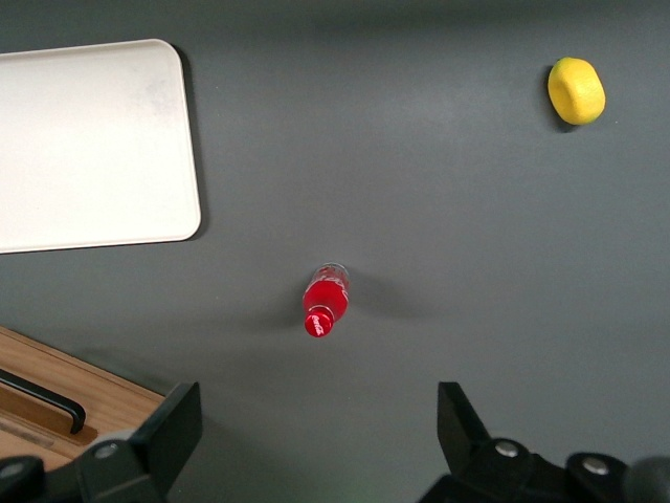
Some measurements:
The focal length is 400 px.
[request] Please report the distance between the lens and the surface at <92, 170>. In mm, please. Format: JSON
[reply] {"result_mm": 574}
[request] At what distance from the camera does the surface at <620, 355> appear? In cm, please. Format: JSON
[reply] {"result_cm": 59.3}
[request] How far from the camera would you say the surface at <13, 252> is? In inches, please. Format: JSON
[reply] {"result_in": 23.5}
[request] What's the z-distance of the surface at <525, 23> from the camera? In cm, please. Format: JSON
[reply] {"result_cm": 52.1}
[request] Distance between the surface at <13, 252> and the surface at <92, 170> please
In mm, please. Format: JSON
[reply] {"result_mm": 180}
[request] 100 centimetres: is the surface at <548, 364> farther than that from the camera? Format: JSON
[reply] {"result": false}
